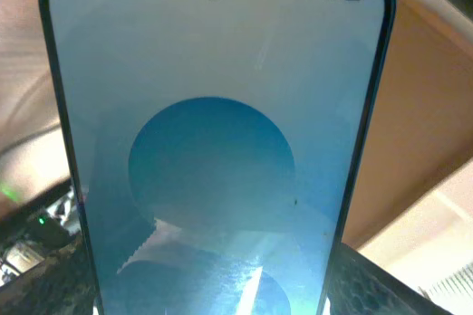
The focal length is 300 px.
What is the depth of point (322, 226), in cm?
8.4
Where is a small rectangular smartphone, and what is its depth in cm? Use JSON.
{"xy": [216, 80], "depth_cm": 7.1}
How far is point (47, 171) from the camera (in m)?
0.505
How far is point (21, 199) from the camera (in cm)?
48.6
